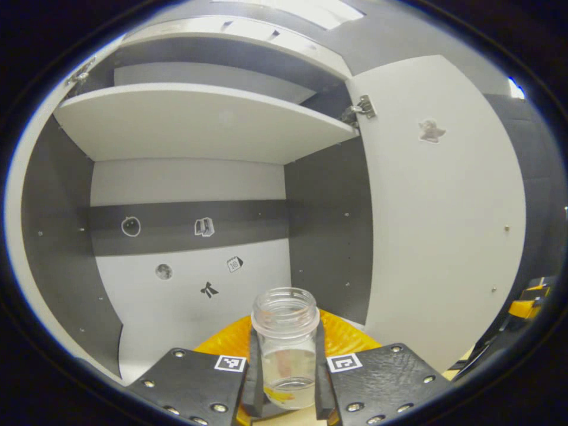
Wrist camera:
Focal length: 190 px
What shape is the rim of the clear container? Round
Which lies at a shorter distance from the camera: the shelf seen at (190, 121) or the bottle seen at (286, 343)? bottle
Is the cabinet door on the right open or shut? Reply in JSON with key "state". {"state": "open"}
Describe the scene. A black gripper holds a clear container in front of an open cabinet with white and dark grey panels. The cabinet has a white shelf near the top and several small stickers on its back wall. An open white door with a sticker on it is on the right.
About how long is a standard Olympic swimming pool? 50 metres
